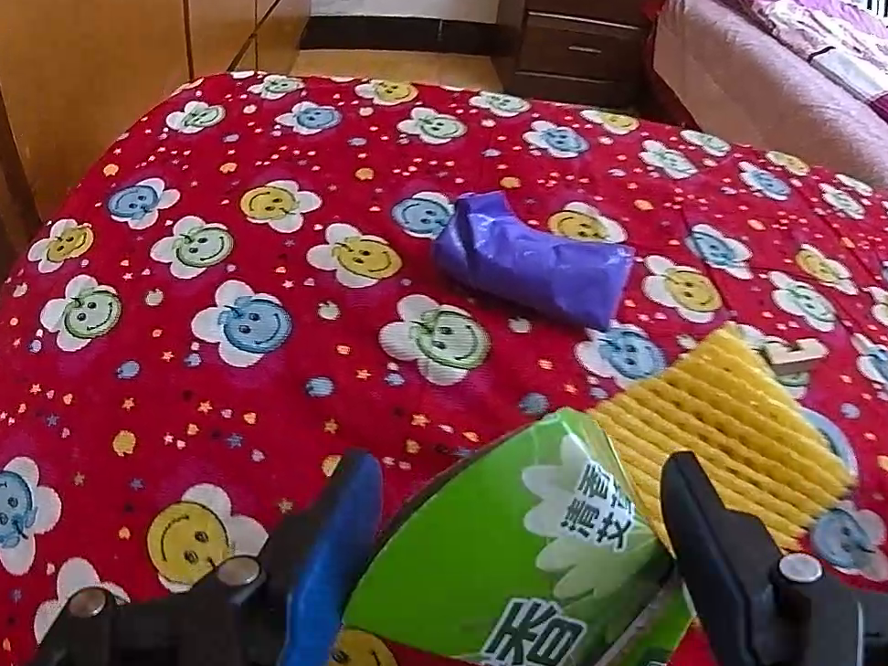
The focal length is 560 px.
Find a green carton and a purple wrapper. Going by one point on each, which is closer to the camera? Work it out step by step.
Green carton: pixel (516, 571), depth ≈ 8.8 cm
Purple wrapper: pixel (534, 260), depth ≈ 21.3 cm
Comparison: 8.8 < 21.3
Closer to the camera: green carton
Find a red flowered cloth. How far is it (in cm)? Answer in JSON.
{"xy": [215, 352], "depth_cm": 18.0}
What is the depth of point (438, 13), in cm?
167.9
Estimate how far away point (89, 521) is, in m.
0.125
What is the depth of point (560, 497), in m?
0.090
